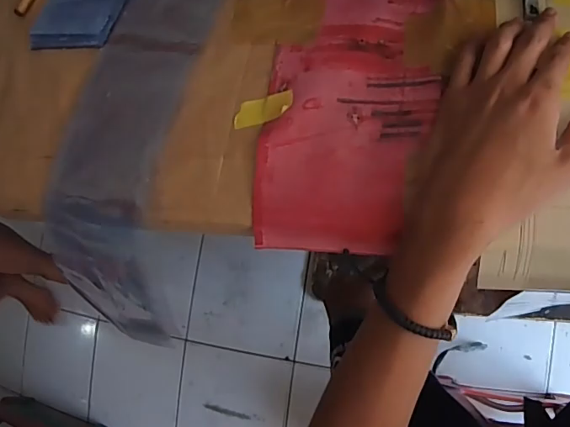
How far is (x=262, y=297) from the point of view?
1246mm

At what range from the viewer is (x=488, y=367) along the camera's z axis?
1.03 metres

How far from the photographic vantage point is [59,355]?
136.8cm

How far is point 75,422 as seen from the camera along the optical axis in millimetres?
1302

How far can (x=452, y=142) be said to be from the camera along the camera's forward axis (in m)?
0.29

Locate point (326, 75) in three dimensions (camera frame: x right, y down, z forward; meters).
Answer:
(0.026, -0.097, 0.356)

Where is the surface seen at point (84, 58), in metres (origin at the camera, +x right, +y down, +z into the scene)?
(-0.186, -0.136, 0.427)

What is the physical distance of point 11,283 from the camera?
131.6 centimetres

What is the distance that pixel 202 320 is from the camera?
128.8cm

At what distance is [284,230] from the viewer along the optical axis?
34.2 cm

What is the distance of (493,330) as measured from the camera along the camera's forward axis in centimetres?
105.0
